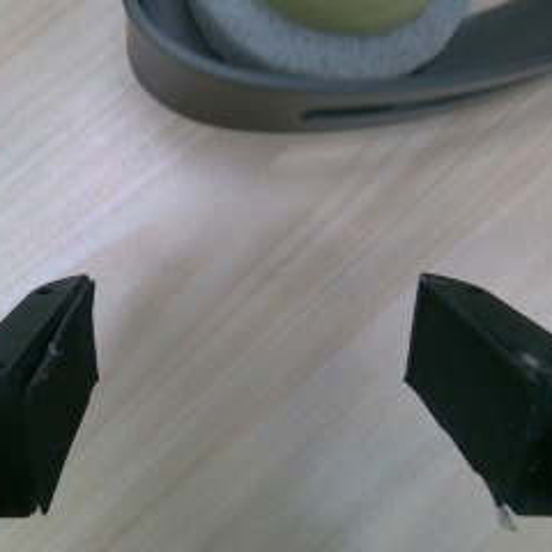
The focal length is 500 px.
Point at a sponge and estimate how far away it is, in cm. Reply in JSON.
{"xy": [261, 40], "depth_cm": 12.7}
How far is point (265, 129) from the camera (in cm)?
14.9
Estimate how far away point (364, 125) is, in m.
0.152
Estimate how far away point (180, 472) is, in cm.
15.4
